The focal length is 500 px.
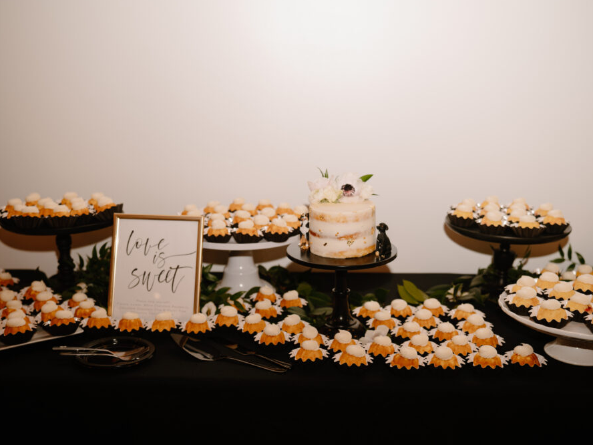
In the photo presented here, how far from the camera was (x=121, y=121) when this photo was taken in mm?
1805

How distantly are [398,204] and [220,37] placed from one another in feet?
2.83

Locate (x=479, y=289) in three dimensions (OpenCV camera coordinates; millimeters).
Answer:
(543, 199, 1497)

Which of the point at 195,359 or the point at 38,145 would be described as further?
the point at 38,145

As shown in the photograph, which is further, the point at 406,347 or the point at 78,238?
the point at 78,238

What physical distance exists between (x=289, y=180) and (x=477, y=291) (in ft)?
2.44

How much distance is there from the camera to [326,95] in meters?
1.74

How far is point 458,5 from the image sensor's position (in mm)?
1653

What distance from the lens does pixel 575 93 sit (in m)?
1.69

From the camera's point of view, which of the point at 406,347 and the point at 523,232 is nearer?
the point at 406,347

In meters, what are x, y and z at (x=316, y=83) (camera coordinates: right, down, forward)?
(0.07, -0.48, 1.73)

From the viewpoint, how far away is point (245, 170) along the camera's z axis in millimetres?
1821

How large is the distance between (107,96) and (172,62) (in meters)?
0.27

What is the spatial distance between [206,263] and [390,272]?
717mm

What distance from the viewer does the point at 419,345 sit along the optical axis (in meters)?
1.11

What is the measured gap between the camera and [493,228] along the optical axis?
1.41 m

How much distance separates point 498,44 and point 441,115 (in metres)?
0.28

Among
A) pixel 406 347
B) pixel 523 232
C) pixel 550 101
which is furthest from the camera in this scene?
pixel 550 101

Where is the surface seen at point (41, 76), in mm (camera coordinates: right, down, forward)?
(-930, -533, 1797)

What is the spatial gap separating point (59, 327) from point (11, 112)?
3.50ft

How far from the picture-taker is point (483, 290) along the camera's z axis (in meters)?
1.52

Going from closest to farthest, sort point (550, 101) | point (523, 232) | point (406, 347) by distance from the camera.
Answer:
point (406, 347) < point (523, 232) < point (550, 101)

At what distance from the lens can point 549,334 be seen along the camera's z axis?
3.65 feet
